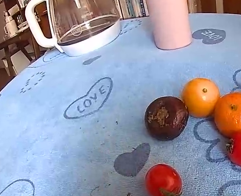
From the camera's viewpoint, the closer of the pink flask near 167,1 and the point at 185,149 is the point at 185,149.
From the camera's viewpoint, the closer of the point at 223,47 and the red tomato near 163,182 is the red tomato near 163,182.
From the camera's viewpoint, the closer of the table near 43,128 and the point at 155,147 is the point at 155,147.
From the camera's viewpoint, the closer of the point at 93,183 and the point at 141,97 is the point at 93,183.
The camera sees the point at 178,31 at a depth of 0.321 meters.
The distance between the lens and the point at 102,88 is 0.294 meters.
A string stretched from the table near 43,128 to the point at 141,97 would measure 0.137 meters.
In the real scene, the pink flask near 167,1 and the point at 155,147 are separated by 0.225 meters, point to point.
